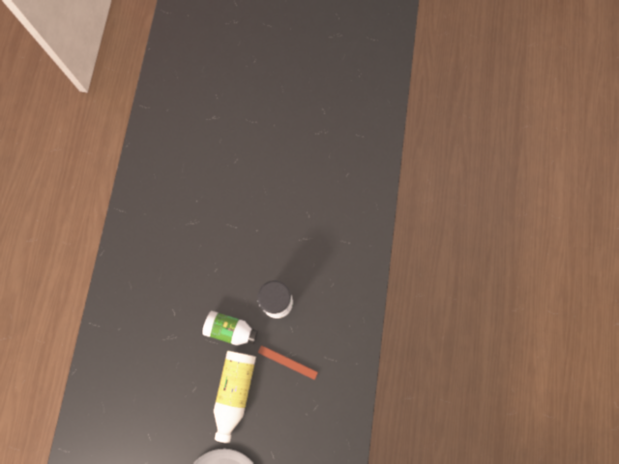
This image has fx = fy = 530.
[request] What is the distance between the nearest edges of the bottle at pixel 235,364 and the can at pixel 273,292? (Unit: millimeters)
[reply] about 89 mm
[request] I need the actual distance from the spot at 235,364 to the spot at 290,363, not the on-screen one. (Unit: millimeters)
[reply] about 120 mm
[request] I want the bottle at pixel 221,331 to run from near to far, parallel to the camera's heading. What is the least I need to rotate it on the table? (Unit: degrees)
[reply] about 75°
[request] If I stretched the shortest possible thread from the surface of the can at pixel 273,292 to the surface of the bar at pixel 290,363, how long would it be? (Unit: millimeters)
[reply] about 64 mm
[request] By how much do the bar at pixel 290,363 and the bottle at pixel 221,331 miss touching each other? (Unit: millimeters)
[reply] about 16 mm
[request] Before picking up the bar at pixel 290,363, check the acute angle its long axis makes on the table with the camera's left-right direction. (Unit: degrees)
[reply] about 25°
